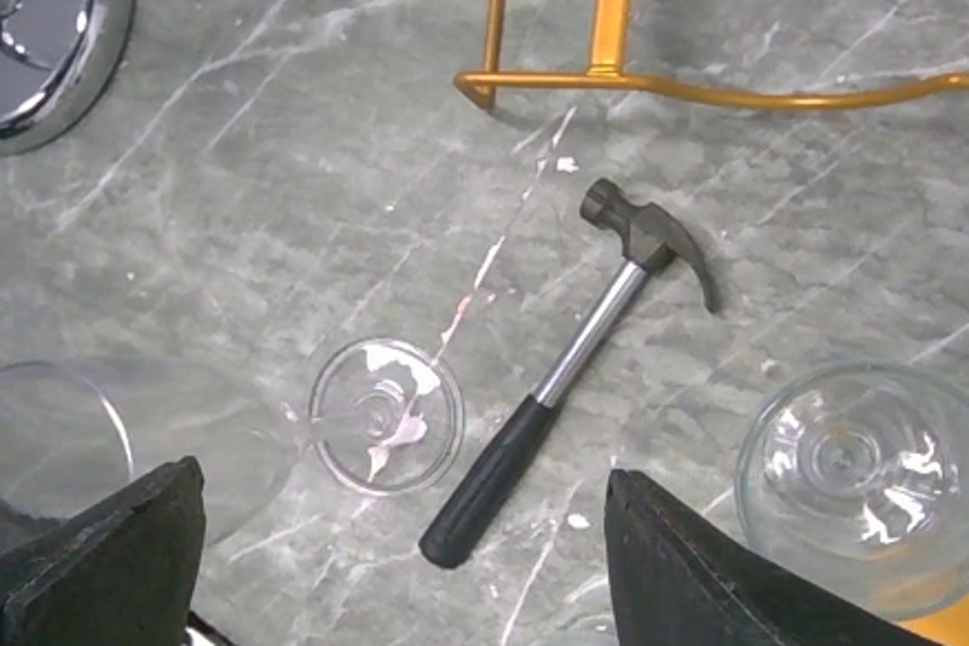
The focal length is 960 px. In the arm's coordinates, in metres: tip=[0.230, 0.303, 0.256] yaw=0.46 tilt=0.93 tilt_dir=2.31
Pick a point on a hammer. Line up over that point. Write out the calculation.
Hammer: pixel (655, 242)
Where the gripper would land: (637, 418)
Gap right in the picture ~ 0.009 m
Gap up in the picture ~ 0.066 m
Picture right, in the arm's axes = (cos(yaw), sin(yaw)) = (cos(0.46), sin(0.46)) = (0.896, 0.444)
Picture up, in the arm's axes = (-sin(yaw), cos(yaw)) = (-0.444, 0.896)
Move = gap right * picture right + gap up * picture up = 0.009 * (0.896, 0.444) + 0.066 * (-0.444, 0.896) = (-0.021, 0.063) m
New position = tip + move = (0.230, 0.303) + (-0.021, 0.063) = (0.209, 0.366) m
Distance to move = sqrt((-0.021)**2 + 0.063**2) = 0.066 m
Lined up before the move (within 0.02 m)? 0.066 >= 0.02, so no
